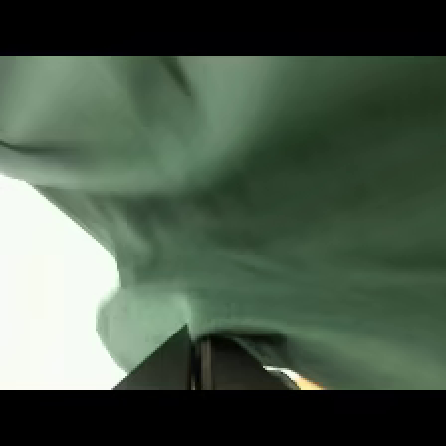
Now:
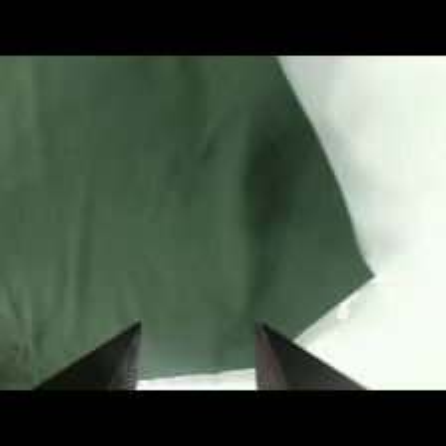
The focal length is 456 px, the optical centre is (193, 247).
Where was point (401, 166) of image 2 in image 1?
out of view
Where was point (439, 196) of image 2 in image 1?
out of view
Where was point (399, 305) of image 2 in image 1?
out of view
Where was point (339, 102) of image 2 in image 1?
out of view
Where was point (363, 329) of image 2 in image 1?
out of view
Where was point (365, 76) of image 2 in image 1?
out of view
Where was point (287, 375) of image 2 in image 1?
on the gripper
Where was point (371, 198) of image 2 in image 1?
out of view
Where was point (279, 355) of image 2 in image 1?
on the gripper
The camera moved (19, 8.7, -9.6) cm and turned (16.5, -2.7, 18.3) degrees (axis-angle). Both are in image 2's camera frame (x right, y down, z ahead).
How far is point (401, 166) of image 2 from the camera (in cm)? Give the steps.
In image 1: out of view, so can't triangulate
Depth by eye: about 19.6 cm
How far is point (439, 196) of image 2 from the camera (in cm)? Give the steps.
In image 1: out of view, so can't triangulate
Depth by eye: about 19.1 cm
